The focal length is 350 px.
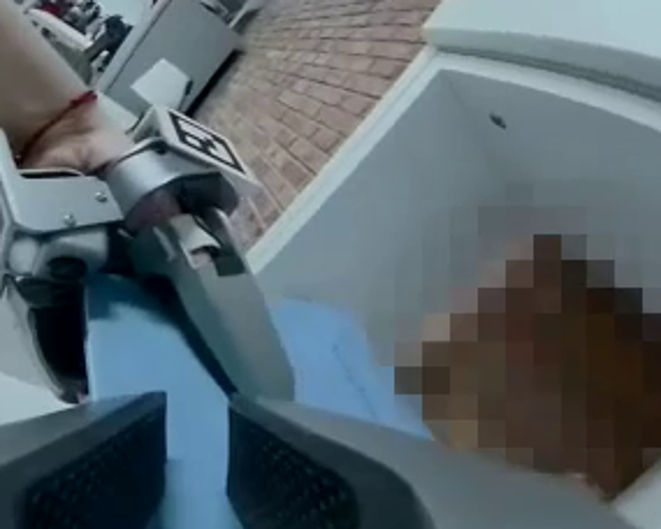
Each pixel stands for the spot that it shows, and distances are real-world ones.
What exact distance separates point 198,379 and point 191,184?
0.091m

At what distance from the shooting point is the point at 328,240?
0.286m

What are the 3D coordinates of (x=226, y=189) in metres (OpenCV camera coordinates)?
(-0.053, -0.040, 0.175)

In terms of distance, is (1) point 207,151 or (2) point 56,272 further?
(1) point 207,151

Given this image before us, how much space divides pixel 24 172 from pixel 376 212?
0.815 feet

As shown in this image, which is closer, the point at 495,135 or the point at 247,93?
the point at 495,135

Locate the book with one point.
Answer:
(175, 504)

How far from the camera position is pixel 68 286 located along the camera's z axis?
4.96 inches

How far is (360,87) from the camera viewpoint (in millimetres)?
886

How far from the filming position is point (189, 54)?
1782 millimetres

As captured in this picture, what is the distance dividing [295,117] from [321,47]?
1.143ft

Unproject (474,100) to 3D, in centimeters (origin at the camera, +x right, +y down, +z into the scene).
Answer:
(11.1, -11.5, 25.1)

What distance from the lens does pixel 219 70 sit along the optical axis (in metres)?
1.998

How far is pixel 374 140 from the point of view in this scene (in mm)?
259

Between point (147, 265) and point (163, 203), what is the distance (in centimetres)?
3.1

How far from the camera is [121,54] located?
1598mm

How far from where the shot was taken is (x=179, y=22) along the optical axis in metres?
1.650
